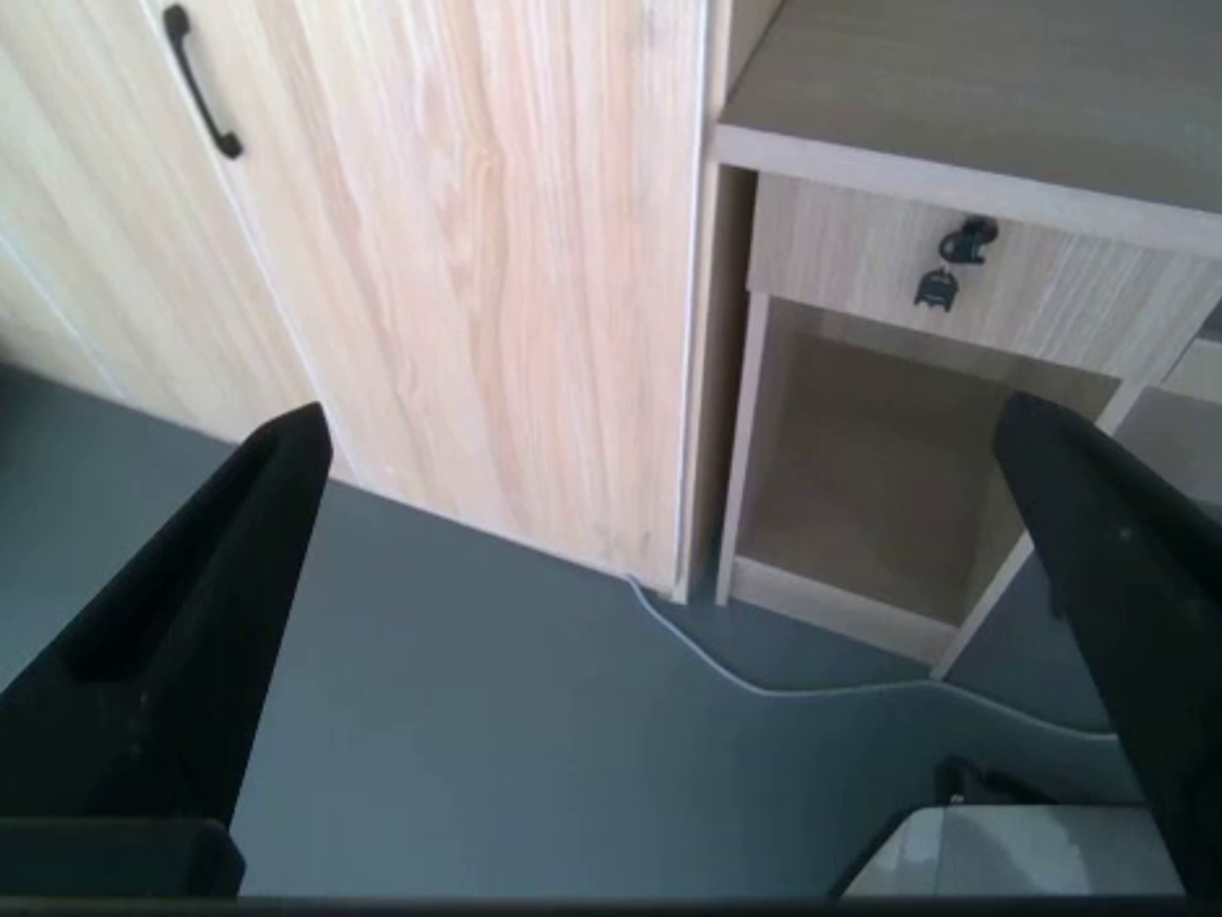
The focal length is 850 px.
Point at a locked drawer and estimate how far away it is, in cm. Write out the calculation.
Position in the image: (1074, 300)
Edges: (754, 238), (1199, 325)
Span in pixels = √((1199 − 754)² + (325 − 238)²) = 453 px
True span ≈ 29.9 cm
Distance from the camera = focal length × true span ÷ span in pixels = 850 × 29.9 ÷ 453 = 56.1 cm
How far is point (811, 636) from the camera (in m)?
1.09
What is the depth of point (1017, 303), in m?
0.59
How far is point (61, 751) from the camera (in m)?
0.07
